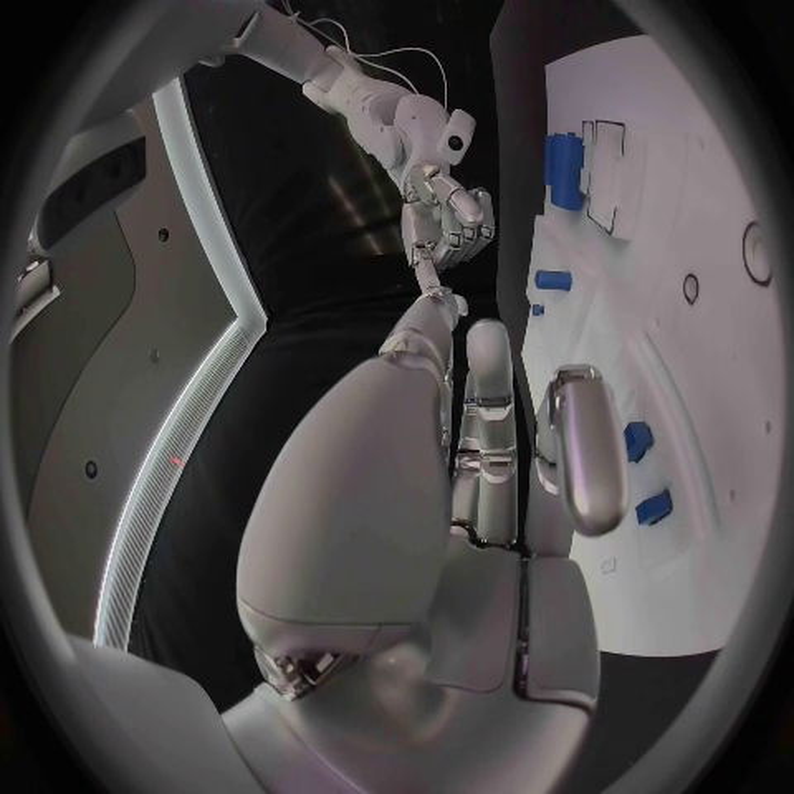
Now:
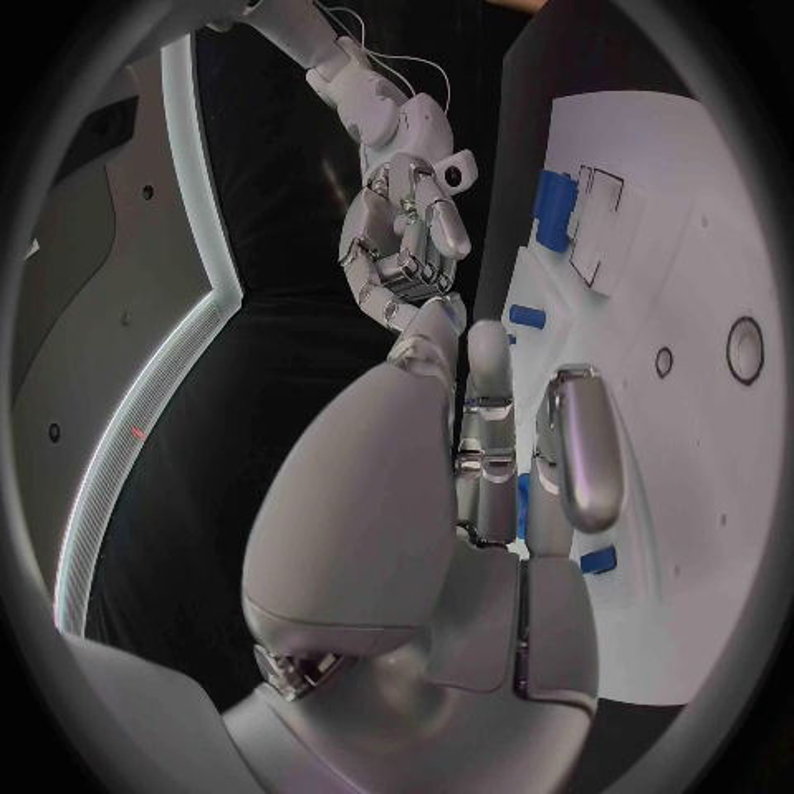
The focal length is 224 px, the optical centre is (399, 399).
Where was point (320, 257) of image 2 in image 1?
[338, 269]
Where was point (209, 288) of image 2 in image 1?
[234, 317]
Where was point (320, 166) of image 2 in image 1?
[326, 182]
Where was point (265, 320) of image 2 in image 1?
[292, 338]
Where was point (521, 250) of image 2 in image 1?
[538, 219]
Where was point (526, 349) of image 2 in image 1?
[556, 314]
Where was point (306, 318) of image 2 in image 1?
[332, 330]
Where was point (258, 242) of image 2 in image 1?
[277, 265]
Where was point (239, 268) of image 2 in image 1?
[260, 294]
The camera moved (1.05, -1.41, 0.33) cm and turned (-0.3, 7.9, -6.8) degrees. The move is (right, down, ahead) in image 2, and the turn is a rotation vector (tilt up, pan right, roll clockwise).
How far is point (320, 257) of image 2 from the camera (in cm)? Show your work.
In image 1: (338, 269)
Lens distortion: too large to triangulate
Estimated depth ≈ 122.0 cm
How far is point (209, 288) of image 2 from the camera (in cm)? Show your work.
In image 1: (234, 317)
Lens distortion: too large to triangulate
Estimated depth ≈ 115.0 cm
